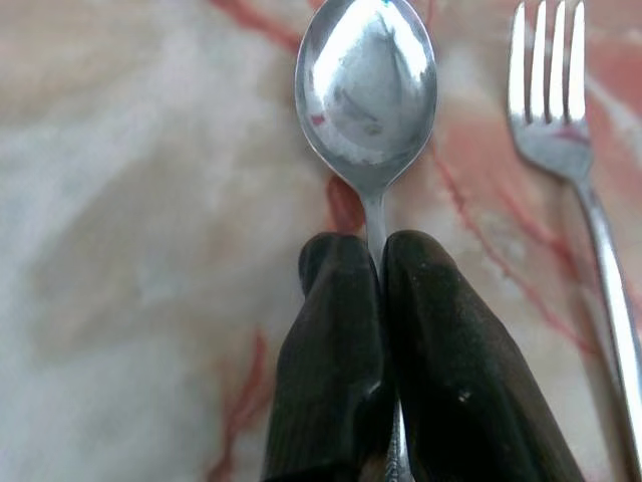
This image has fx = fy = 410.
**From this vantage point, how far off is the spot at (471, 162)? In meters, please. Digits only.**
0.122

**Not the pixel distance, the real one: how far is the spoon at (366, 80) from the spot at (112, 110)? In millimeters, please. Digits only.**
70

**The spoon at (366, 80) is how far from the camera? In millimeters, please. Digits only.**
109

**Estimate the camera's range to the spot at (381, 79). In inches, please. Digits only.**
4.3

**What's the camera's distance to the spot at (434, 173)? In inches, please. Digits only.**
4.7

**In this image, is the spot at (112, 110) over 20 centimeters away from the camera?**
no

